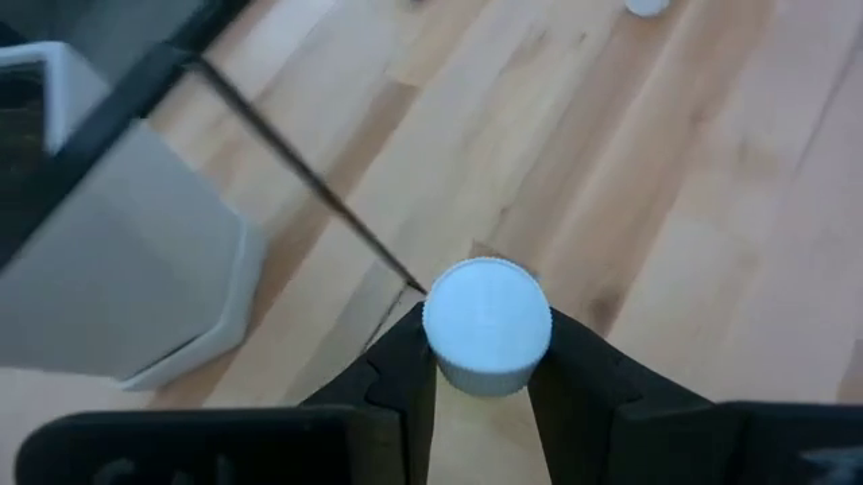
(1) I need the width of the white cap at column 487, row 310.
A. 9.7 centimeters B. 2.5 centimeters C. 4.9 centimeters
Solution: B
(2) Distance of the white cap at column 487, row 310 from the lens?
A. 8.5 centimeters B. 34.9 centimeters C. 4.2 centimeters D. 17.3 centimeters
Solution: A
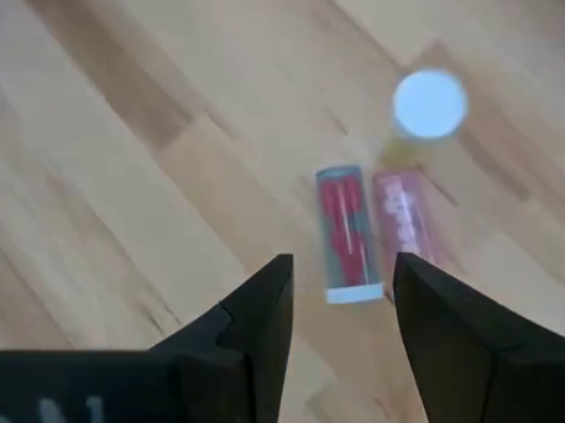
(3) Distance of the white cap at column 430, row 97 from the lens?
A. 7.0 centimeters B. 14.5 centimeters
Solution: B
